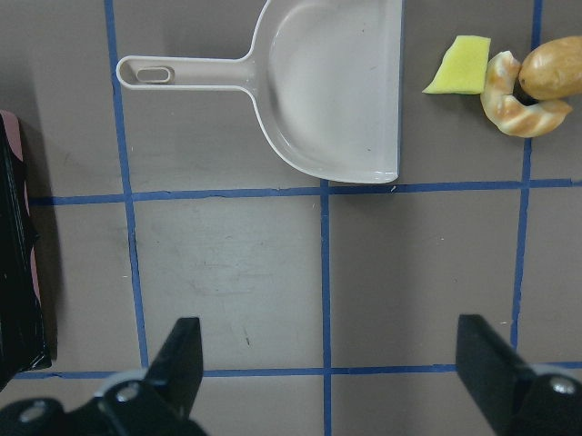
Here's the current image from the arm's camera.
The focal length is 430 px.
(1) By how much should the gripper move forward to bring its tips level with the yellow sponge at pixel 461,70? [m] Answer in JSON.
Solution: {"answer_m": 0.328}
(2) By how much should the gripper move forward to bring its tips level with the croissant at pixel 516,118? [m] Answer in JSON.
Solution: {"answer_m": 0.333}
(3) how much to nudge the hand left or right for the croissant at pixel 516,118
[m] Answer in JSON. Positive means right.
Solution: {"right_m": 0.219}
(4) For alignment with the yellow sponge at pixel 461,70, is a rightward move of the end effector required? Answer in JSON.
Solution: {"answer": true}
